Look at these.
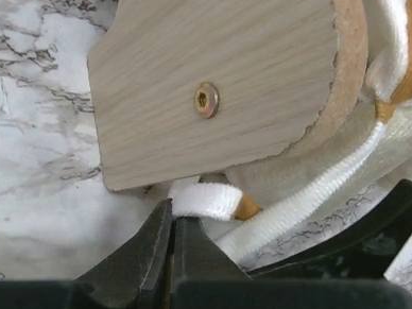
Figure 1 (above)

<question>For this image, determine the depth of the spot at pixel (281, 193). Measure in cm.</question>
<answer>Roughly 14.4 cm</answer>
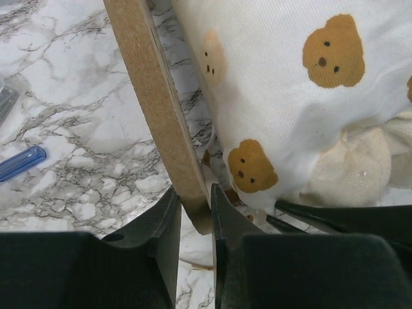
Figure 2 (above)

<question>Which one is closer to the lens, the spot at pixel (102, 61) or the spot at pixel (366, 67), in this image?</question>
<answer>The spot at pixel (366, 67)</answer>
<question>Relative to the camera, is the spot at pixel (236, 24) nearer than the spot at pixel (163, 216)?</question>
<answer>No</answer>
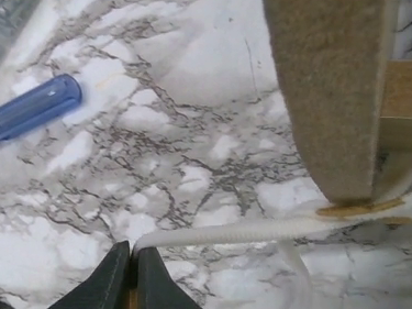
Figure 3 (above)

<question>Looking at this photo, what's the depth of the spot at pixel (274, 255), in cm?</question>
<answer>Roughly 21.9 cm</answer>
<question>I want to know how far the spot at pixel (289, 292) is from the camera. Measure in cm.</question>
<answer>Roughly 21.3 cm</answer>
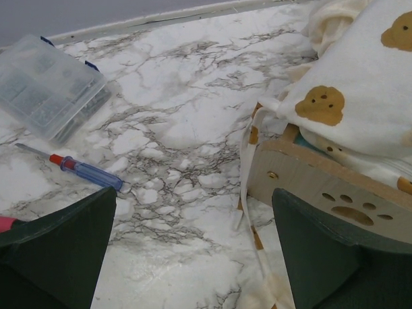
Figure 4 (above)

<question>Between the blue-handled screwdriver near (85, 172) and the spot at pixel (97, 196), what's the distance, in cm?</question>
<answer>Roughly 27.8 cm</answer>
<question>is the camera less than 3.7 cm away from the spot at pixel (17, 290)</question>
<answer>No</answer>
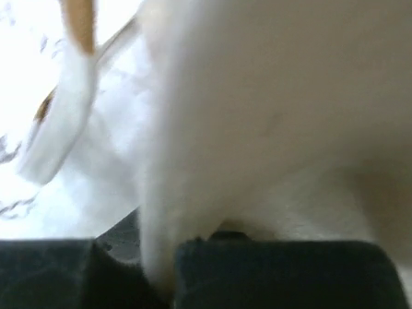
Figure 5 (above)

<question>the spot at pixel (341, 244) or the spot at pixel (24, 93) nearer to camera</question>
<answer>The spot at pixel (341, 244)</answer>
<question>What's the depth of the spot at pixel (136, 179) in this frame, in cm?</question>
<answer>Roughly 15.8 cm</answer>
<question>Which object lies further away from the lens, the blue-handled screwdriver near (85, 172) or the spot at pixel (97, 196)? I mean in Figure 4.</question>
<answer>The blue-handled screwdriver near (85, 172)</answer>
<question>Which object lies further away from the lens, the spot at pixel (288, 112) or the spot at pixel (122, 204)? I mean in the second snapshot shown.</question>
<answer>The spot at pixel (122, 204)</answer>
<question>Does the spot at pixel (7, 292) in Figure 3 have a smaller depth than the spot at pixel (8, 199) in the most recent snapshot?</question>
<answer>No</answer>
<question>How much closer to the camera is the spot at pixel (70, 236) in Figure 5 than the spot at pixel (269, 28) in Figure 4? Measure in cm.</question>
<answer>33.7 cm</answer>
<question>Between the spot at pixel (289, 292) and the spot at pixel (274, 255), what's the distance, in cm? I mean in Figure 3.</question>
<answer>Roughly 1.9 cm</answer>
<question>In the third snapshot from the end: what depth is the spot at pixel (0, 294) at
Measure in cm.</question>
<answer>Roughly 27.4 cm</answer>
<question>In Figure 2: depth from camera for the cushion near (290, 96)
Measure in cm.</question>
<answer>Roughly 14.7 cm</answer>
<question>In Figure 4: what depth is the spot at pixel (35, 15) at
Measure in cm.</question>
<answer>Roughly 51.7 cm</answer>
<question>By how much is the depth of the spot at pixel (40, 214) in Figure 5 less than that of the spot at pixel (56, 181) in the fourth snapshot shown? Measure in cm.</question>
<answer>23.0 cm</answer>
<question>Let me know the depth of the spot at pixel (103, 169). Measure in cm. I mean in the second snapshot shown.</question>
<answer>Roughly 34.0 cm</answer>
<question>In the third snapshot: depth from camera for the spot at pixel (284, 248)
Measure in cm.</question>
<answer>Roughly 21.8 cm</answer>
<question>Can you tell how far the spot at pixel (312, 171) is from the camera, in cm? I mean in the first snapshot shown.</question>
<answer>Roughly 14.0 cm</answer>
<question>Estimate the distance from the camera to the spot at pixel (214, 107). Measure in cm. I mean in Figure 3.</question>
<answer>Roughly 24.8 cm</answer>
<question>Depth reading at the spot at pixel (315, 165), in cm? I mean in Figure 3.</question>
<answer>Roughly 8.6 cm</answer>
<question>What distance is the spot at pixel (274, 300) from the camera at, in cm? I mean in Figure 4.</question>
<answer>Roughly 26.7 cm</answer>
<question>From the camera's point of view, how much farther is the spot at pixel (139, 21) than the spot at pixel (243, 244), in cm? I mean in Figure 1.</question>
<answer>Roughly 3.2 cm</answer>
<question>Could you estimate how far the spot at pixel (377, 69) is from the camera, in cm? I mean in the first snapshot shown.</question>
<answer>Roughly 12.7 cm</answer>
